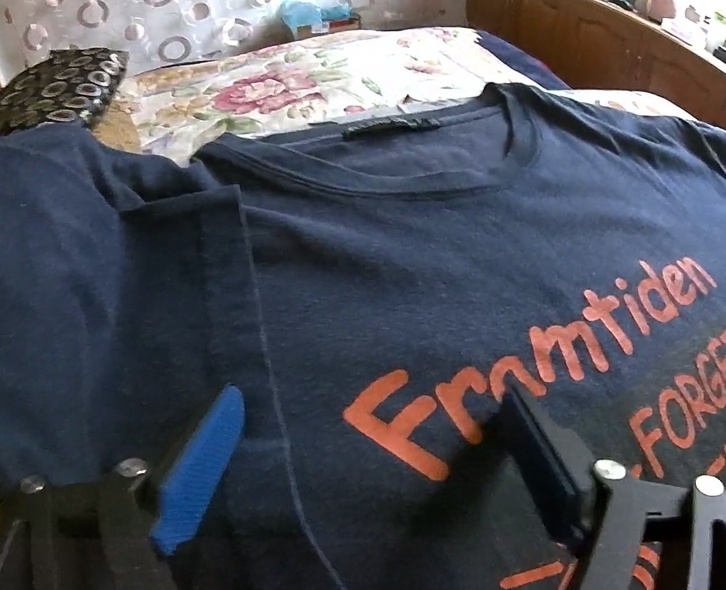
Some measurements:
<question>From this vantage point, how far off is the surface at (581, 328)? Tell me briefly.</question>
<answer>Depth: 13.1 cm.</answer>
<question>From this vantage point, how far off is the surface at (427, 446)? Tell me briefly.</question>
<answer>Depth: 10.9 cm.</answer>
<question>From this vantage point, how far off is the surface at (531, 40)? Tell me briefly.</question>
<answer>Depth: 137.6 cm.</answer>
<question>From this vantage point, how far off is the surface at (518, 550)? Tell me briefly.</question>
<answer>Depth: 8.8 cm.</answer>
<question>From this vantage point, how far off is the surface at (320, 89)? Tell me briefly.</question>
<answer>Depth: 79.3 cm.</answer>
